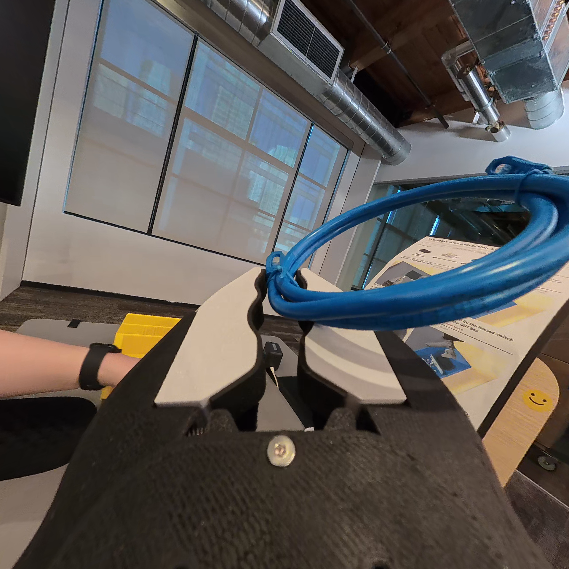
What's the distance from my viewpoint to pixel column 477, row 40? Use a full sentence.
Pixel column 477, row 40 is at a depth of 1.55 metres.
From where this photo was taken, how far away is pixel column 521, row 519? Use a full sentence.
Pixel column 521, row 519 is at a depth of 1.43 metres.
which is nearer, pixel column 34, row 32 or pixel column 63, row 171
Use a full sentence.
Looking at pixel column 34, row 32 and pixel column 63, row 171, what sits nearer the lens is pixel column 34, row 32.
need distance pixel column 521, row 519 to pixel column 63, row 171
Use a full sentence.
A string stretched from pixel column 521, row 519 to pixel column 63, row 171 would measure 4.23 metres.
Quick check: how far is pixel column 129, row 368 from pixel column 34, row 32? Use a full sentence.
The Euclidean distance from pixel column 129, row 368 to pixel column 34, row 32 measures 1.44 metres.
